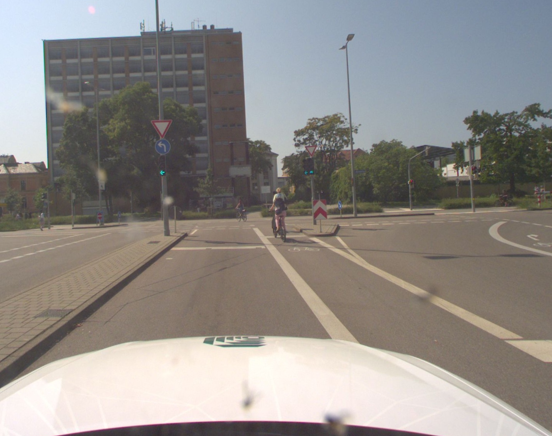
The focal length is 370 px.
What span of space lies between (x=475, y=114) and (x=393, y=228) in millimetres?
40542

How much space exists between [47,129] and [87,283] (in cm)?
8363

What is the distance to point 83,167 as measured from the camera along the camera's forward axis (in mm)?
48072

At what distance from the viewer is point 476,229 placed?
50.0 feet

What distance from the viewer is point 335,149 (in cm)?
7184

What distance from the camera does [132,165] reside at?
1991 inches

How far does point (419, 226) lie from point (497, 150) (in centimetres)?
3803

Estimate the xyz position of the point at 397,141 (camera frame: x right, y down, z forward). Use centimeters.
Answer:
(1434, -926, 4695)

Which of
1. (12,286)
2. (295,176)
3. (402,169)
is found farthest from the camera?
(295,176)

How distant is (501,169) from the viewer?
46741 millimetres

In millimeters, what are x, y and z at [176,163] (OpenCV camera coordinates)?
(-14828, -7924, 53045)

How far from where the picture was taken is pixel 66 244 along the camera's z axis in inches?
556

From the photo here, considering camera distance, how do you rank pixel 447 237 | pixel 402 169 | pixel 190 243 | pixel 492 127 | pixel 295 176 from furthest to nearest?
pixel 295 176 → pixel 492 127 → pixel 402 169 → pixel 447 237 → pixel 190 243

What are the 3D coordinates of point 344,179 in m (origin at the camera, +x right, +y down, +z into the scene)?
(8.86, -5.25, 51.98)

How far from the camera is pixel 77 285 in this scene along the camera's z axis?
5.88 meters

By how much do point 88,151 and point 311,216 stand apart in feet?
146

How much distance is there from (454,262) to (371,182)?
4011cm

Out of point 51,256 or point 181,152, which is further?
point 181,152

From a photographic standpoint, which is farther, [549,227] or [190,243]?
[549,227]

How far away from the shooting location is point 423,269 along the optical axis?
320 inches

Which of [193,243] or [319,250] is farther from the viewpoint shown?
[193,243]

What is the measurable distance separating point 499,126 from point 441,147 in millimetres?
25591

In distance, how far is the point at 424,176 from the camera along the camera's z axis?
158ft
